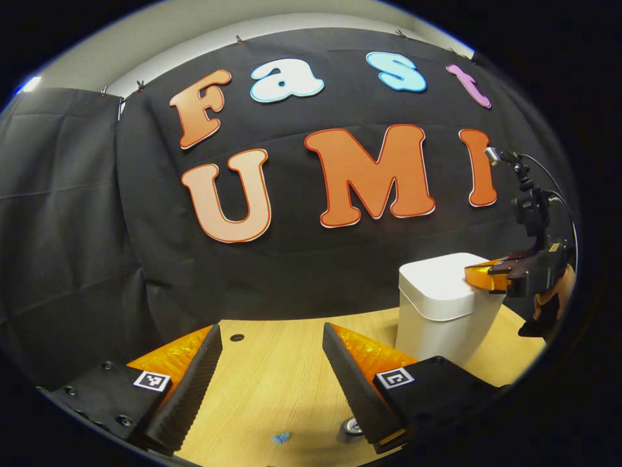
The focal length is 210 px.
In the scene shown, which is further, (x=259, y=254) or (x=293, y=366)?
(x=259, y=254)

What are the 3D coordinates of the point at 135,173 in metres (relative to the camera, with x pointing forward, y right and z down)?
(0.551, -0.653, -0.276)

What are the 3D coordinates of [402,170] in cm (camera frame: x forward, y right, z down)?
(51.3, 26.1, -19.4)

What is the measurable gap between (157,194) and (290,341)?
0.723 meters

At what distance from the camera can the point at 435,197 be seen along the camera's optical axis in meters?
0.508

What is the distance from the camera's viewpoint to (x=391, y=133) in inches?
19.19

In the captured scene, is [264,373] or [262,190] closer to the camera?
[264,373]

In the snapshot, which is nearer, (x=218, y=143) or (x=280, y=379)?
(x=280, y=379)

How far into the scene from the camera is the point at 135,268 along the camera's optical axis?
576 mm

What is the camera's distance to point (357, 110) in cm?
48.6

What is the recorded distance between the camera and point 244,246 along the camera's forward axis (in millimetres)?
606

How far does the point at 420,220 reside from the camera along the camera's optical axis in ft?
1.811

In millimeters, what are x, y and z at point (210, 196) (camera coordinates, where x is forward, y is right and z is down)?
(586, -309, -137)

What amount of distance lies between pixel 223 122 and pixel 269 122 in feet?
0.532

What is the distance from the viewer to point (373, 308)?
2.075 feet

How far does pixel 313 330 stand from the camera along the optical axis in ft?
1.849

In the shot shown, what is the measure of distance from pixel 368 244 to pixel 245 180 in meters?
0.411

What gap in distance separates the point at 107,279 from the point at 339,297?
2.685ft

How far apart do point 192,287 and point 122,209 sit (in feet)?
1.552

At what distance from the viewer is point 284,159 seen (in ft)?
1.764

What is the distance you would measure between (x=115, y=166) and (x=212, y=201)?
1.785 feet
